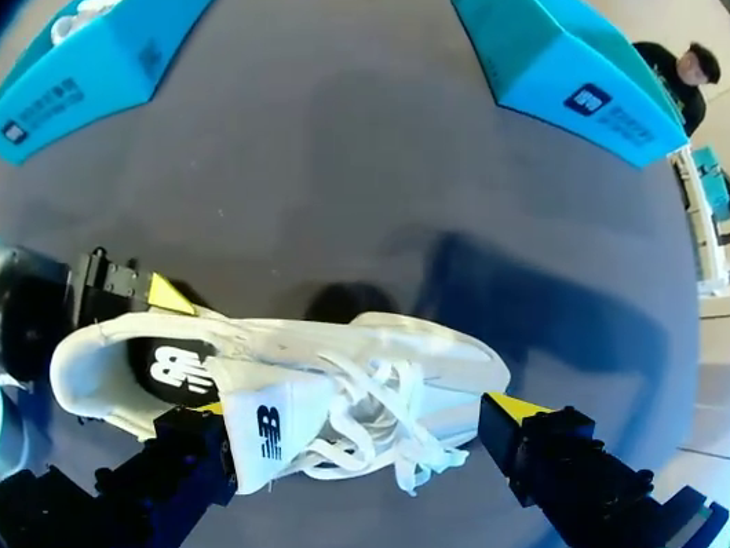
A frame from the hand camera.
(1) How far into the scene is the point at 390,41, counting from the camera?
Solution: 276 mm
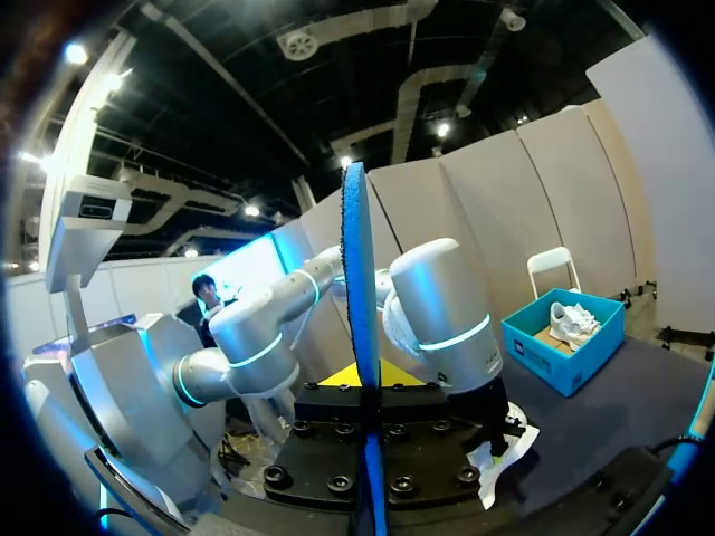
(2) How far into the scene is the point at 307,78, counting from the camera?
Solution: 2598 mm
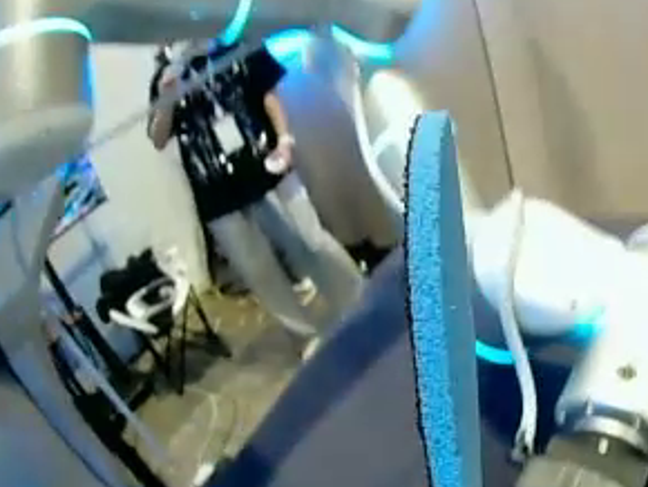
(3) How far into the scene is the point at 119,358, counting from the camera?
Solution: 2451 mm
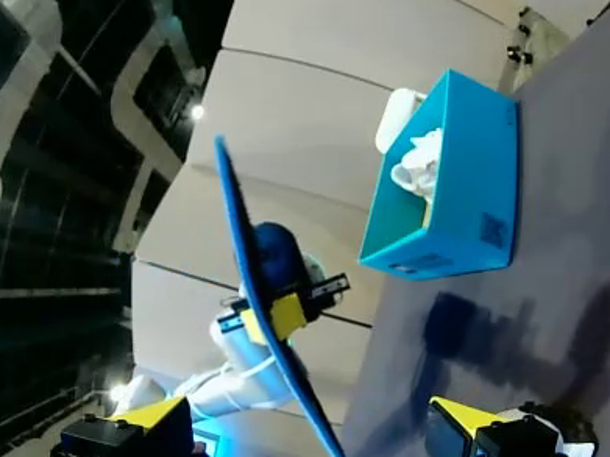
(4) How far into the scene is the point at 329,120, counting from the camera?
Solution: 1954 mm
